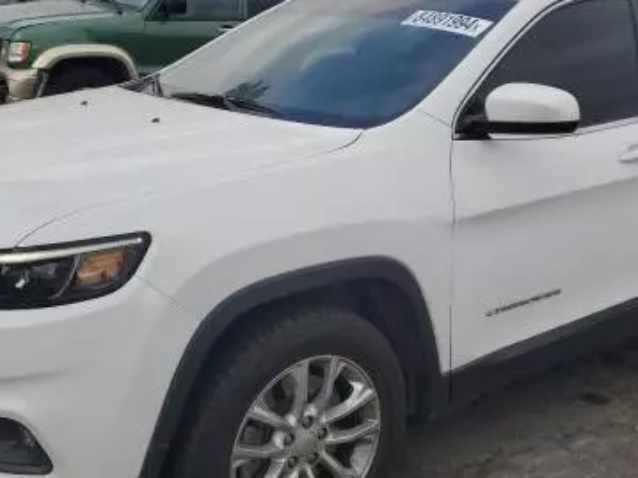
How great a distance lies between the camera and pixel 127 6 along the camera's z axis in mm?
8645

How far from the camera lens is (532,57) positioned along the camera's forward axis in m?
3.44

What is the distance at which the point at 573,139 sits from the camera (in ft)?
11.2

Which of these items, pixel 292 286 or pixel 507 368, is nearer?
pixel 292 286

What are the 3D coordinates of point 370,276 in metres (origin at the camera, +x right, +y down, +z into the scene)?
(0.15, 0.11, 2.85)

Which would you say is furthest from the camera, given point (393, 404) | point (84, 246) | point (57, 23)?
point (57, 23)

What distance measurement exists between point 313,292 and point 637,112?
5.40 feet

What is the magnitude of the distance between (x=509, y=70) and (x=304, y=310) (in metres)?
1.17

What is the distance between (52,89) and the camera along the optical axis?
8.03 meters

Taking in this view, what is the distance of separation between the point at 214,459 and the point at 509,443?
153 cm

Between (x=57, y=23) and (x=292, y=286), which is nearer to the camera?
(x=292, y=286)

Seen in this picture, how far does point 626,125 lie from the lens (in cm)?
366

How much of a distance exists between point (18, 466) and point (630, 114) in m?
2.49

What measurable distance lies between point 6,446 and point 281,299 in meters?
0.79

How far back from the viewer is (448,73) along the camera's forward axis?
3223mm

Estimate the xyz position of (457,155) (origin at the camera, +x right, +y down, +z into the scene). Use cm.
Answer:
(43, -26, 308)

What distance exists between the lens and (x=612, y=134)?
11.8ft

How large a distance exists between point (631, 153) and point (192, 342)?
1.91 metres

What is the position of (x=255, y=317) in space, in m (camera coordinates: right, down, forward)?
(-0.17, 0.21, 2.72)

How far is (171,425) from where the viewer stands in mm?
2556

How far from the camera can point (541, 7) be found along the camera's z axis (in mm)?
3496

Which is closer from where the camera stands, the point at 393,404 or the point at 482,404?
the point at 393,404

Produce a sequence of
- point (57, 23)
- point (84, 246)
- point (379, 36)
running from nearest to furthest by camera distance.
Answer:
point (84, 246)
point (379, 36)
point (57, 23)
